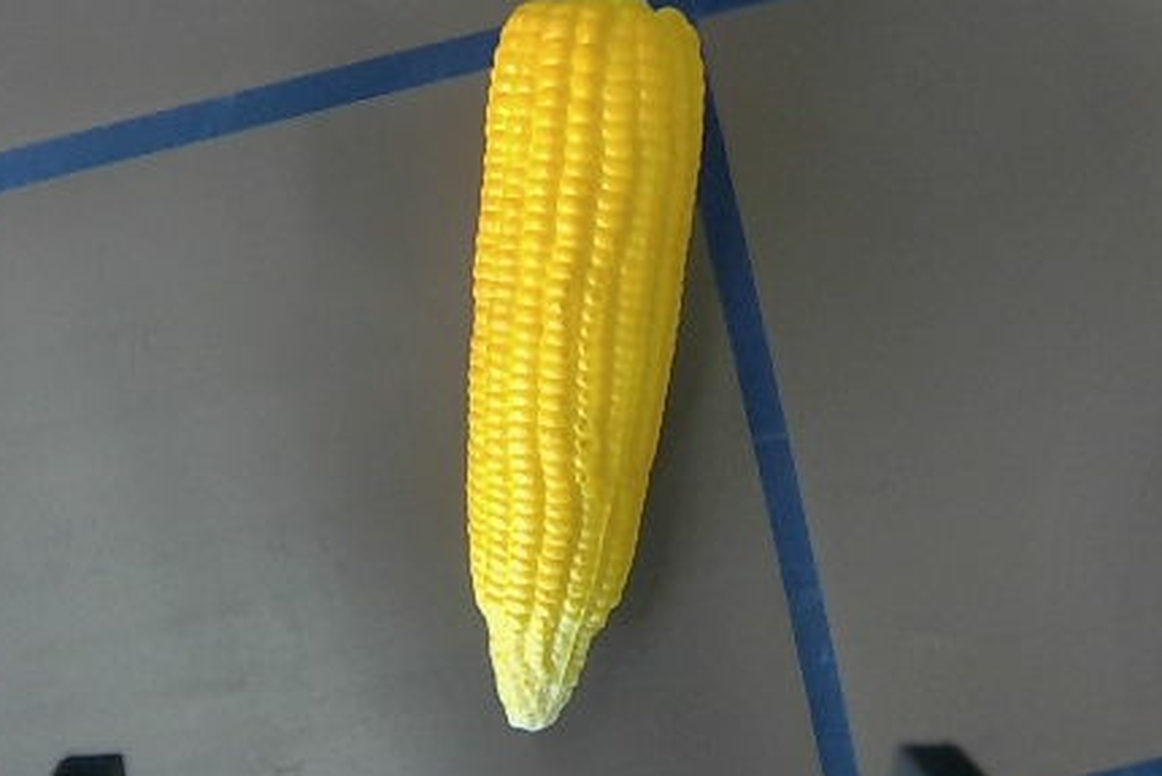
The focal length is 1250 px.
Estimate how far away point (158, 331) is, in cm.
32.9
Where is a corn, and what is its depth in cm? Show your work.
Pixel: (595, 109)
Edges: (472, 351), (668, 368)
Span in the image = √((668 − 472)² + (368 − 351)²) = 197 px
True span ≈ 4.6 cm
Distance = focal length × true span ÷ span in the image = 1250 × 4.6 ÷ 197 = 29.2 cm
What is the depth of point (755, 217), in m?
0.328
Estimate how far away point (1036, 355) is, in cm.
33.3
